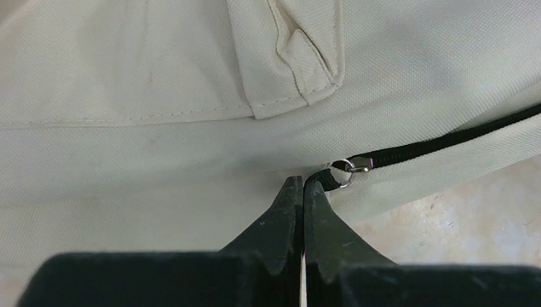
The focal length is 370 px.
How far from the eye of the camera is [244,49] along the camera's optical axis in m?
0.149

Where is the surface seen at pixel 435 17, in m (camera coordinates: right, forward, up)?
(0.064, 0.135, 0.053)

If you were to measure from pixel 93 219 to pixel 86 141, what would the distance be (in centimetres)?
4.6

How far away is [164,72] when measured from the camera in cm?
17.4

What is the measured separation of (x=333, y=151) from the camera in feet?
0.474

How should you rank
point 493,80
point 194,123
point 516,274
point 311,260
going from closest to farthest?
point 516,274
point 311,260
point 493,80
point 194,123

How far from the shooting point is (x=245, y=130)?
15.8cm

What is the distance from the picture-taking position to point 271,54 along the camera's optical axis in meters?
0.145

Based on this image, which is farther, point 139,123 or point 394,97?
point 139,123

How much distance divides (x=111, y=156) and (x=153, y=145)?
23 mm

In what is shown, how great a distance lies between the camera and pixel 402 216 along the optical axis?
266 millimetres

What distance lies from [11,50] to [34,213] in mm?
82

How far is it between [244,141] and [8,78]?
0.122 metres

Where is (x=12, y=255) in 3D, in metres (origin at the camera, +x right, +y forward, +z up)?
(-0.139, 0.211, -0.055)

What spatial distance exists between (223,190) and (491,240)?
21.5cm

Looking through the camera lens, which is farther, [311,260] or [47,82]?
[47,82]

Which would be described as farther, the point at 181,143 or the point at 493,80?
the point at 181,143

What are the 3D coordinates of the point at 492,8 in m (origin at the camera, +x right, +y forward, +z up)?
(0.085, 0.132, 0.056)

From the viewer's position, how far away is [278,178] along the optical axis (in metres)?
0.168

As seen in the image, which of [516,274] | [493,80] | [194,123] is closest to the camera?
[516,274]

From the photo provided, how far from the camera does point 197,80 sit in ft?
0.553

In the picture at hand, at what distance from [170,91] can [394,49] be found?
10.1 centimetres

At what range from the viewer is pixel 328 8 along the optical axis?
0.141 meters
